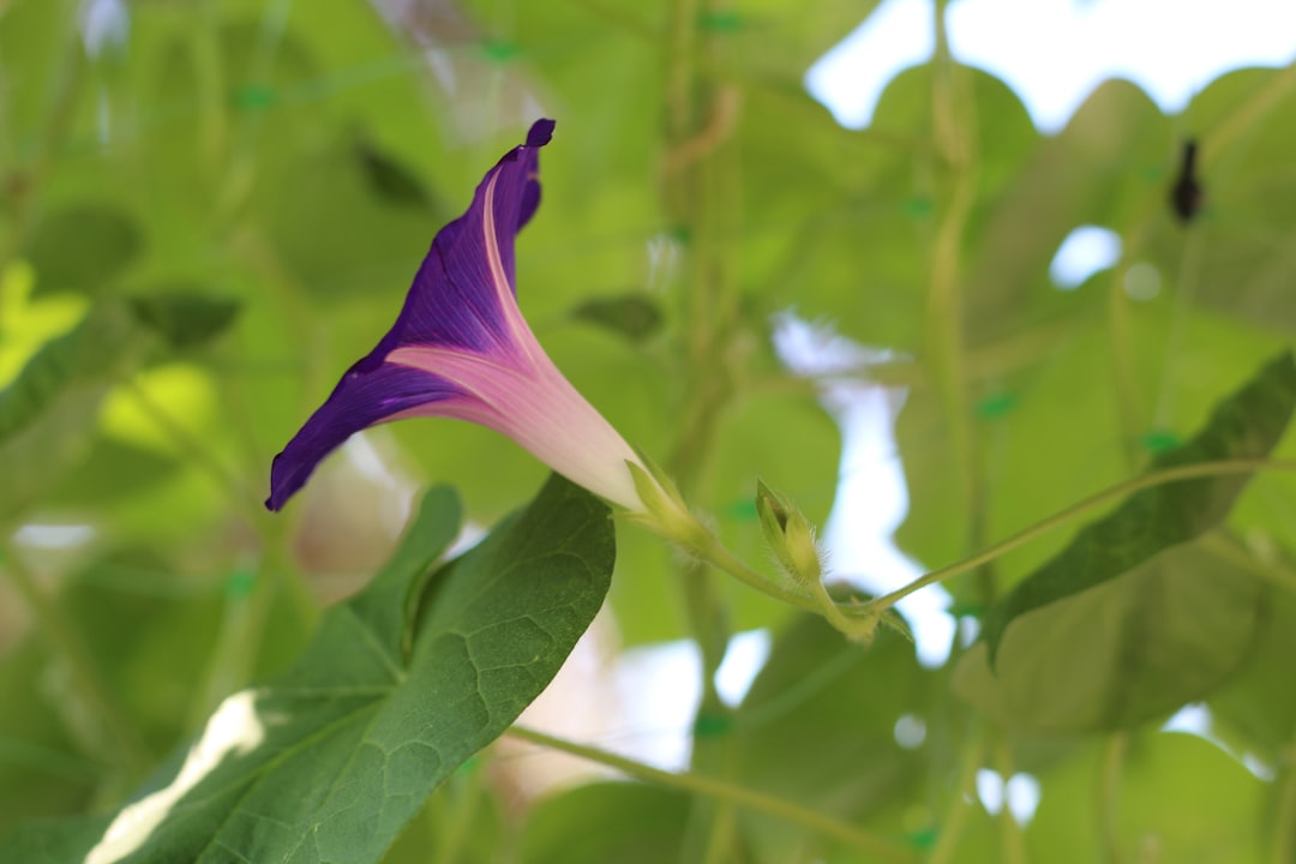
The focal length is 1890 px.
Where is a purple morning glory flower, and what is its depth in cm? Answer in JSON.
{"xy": [472, 354], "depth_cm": 25.6}
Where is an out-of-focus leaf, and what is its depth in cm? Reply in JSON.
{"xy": [1120, 647], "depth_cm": 30.0}
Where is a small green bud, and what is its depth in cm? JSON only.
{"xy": [789, 535], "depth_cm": 24.0}
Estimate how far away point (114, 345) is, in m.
0.332
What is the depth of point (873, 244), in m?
0.418
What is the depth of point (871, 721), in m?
0.372
